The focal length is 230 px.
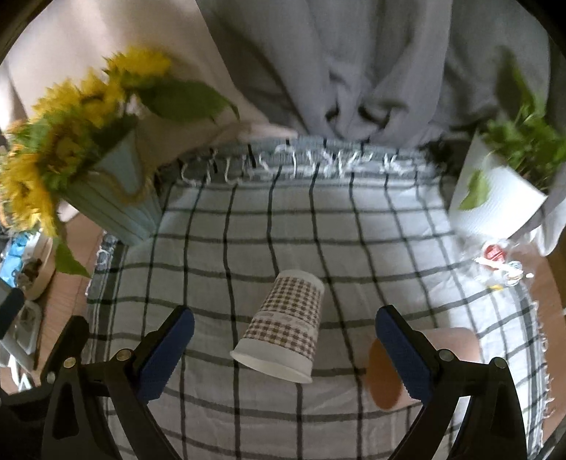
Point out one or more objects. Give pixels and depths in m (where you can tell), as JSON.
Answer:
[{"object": "paper cup", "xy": [286, 327], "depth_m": 0.161}, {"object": "checked cloth", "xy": [244, 248], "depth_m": 0.280}, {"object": "white plant pot", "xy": [496, 201]}]

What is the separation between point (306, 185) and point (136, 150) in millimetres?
249

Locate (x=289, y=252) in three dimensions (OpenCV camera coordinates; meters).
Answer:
(0.008, 0.028, 0.272)

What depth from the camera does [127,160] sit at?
0.210 metres

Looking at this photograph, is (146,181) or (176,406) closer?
(176,406)

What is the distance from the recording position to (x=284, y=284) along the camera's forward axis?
203 millimetres

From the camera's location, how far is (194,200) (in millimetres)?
343

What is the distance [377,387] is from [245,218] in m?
0.263

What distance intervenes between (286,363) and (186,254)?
202 mm

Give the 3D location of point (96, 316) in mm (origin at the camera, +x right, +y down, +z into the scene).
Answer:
(-267, 118, 220)

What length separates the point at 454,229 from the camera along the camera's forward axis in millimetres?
278

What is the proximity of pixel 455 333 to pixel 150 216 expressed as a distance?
1.340ft

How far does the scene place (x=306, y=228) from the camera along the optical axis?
294mm

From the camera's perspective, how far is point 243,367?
0.191 m

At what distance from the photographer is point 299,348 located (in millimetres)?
151

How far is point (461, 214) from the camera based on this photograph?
253 millimetres

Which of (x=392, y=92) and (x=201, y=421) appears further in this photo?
(x=392, y=92)
